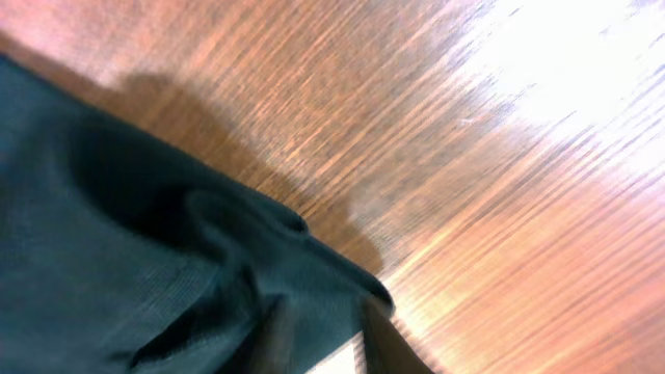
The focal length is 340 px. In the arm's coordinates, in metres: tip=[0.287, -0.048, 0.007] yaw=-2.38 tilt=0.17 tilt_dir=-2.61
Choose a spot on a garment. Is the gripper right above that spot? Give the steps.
Garment: at (158, 261)
Spot straight below the gripper: (321, 272)
Error right in the image ≈ -0.046 m
Error up in the image ≈ 0.012 m
Image right, in the arm's axes = (cos(yaw), sin(yaw)) = (cos(-2.38), sin(-2.38)) = (-0.724, -0.690)
Image up, in the arm's axes = (-sin(yaw), cos(yaw)) = (0.690, -0.724)
Move = error right × image right + error up × image up = -0.046 × (-0.724, -0.690) + 0.012 × (0.690, -0.724) = (0.042, 0.023) m
Target = tip + move = (0.287, -0.048) + (0.042, 0.023) = (0.329, -0.025) m
Length of the move = √(0.042² + 0.023²) = 0.048 m
Lined up (within 0.02 m)? 0.048 ≥ 0.02, so no
